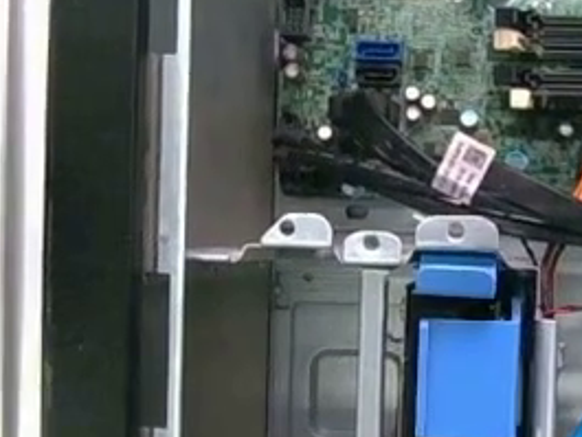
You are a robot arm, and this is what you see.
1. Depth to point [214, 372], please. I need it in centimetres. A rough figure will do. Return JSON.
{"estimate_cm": 27}
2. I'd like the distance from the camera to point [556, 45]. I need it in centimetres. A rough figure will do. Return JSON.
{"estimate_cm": 30}
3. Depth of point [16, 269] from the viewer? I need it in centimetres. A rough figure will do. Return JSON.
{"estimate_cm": 38}
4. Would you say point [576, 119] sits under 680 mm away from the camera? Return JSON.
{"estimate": true}
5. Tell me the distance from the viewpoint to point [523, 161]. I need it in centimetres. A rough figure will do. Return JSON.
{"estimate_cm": 31}
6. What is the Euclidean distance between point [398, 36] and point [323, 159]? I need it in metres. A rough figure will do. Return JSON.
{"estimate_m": 0.07}
